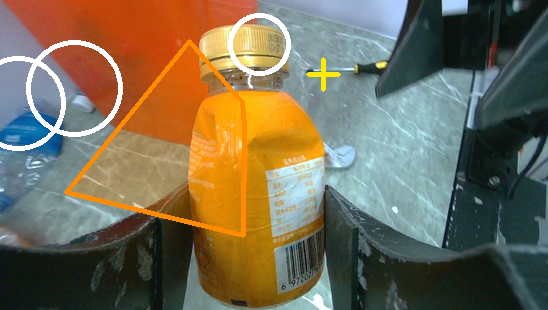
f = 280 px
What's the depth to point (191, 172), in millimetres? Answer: 124 mm
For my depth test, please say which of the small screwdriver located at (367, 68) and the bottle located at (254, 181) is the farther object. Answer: The small screwdriver
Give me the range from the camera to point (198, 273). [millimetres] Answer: 127 mm
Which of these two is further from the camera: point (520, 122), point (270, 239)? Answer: Point (520, 122)
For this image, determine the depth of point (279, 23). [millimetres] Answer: 690 mm
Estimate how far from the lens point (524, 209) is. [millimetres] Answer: 413 mm
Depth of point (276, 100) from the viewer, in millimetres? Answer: 119 mm
